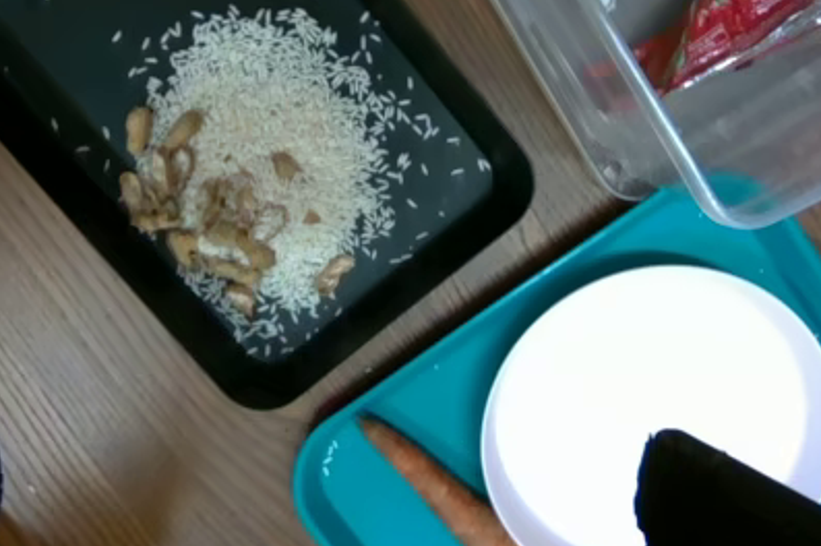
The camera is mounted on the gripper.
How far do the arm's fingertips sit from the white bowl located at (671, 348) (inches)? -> ~12.7 in
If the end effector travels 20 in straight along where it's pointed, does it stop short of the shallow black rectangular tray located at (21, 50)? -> no
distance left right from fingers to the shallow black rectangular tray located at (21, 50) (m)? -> left: 0.156 m
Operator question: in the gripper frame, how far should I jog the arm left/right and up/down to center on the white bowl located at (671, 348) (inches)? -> right: 7.3 in / down: 5.7 in
